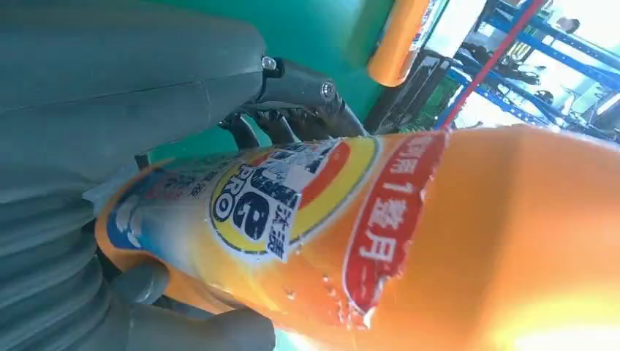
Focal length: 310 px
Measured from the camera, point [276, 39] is 347 millimeters away.
